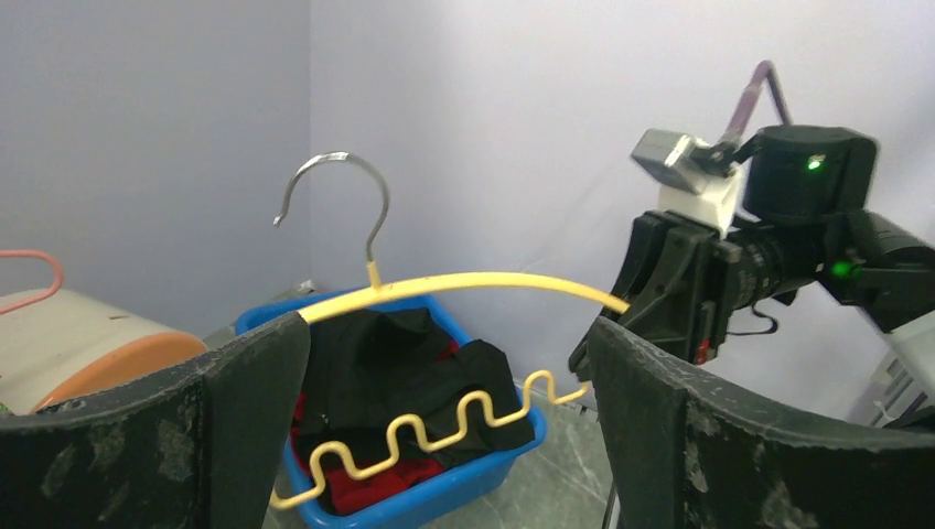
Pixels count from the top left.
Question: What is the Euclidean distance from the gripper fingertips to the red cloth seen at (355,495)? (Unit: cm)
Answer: Approx. 40.3 cm

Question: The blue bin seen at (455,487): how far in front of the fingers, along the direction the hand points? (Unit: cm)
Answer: Approx. 6.1 cm

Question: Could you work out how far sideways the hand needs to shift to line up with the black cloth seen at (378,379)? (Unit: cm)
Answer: 9.7 cm left

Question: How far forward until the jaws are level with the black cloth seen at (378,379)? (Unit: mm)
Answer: Approx. 166 mm

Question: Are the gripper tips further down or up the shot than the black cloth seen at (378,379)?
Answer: Up

